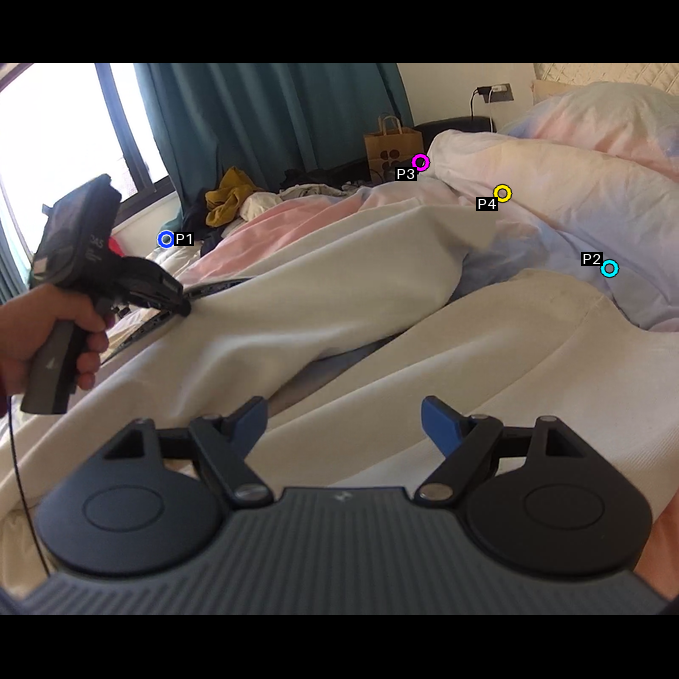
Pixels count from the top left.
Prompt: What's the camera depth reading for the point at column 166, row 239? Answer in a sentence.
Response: The depth is 46.9 inches.

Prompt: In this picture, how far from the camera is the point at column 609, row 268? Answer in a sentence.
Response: It's 9.7 inches away.

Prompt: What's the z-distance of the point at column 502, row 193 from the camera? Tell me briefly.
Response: Roughly 17.8 inches.

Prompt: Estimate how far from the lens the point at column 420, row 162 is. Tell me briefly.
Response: Somewhere near 38.1 inches.

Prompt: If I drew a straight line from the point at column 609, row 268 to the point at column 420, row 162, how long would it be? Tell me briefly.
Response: Roughly 34.8 inches in a straight line.

